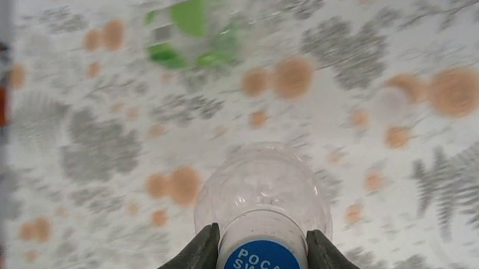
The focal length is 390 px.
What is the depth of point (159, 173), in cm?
46.6
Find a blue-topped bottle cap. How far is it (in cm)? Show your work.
Position in the image: (261, 268)
Edges: (217, 264), (307, 264)
Size in the image = 307 - 217 = 90 px
Real size ~ 2.7 cm
Distance from the camera = focal length * real size / size in the image = 390 * 2.7 / 90 = 11.7 cm
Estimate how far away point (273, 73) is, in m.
0.389
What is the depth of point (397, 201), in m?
0.337
